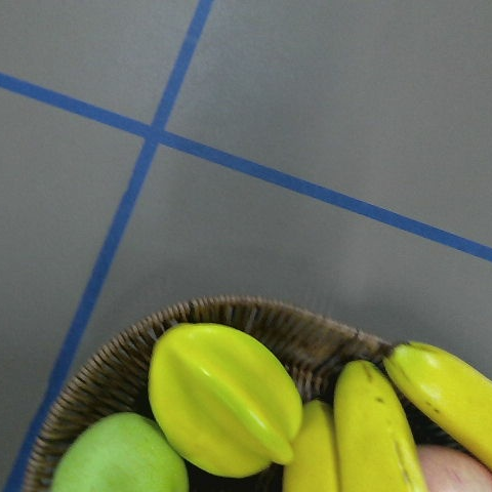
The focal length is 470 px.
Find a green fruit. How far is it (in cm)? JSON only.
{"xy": [124, 453], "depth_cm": 22.4}
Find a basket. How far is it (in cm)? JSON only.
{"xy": [313, 345], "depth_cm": 27.4}
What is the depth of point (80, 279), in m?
0.312
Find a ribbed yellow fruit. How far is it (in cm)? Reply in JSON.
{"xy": [227, 405], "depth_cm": 23.2}
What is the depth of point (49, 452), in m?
0.232
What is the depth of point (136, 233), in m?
0.321
